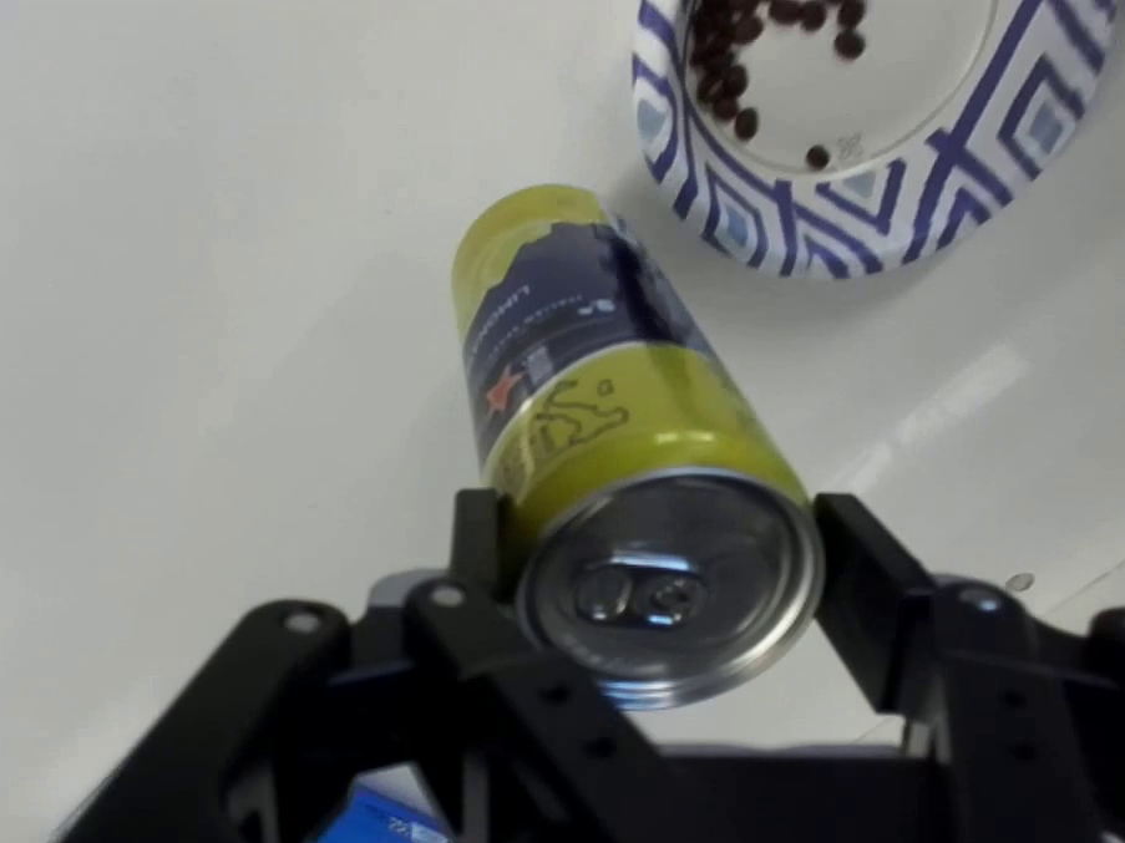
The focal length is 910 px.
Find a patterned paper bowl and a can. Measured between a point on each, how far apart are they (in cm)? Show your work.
Patterned paper bowl: at (939, 116), depth: about 32.4 cm
Can: at (640, 475), depth: about 14.4 cm
Difference across the image: about 18.4 cm
Depth difference = 32.4 - 14.4 = 18.0 cm
Straight-line distance = sqrt(difference across the image^2 + depth difference^2) = sqrt(18.4^2 + 18.0^2) = 25.7 cm
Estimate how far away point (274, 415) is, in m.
0.388
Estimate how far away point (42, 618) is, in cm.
45.0
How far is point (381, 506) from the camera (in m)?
0.419
